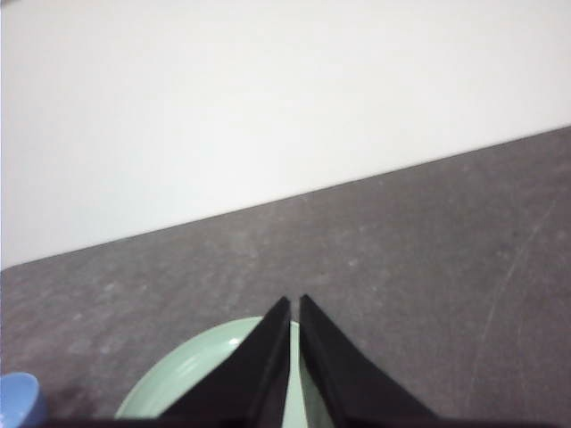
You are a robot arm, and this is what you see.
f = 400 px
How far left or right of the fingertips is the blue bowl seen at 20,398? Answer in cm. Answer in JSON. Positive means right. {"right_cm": -28.0}
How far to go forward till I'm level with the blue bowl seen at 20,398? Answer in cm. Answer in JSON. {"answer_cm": 21.2}
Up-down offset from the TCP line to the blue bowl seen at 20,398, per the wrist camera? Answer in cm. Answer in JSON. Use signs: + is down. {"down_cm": 25.5}
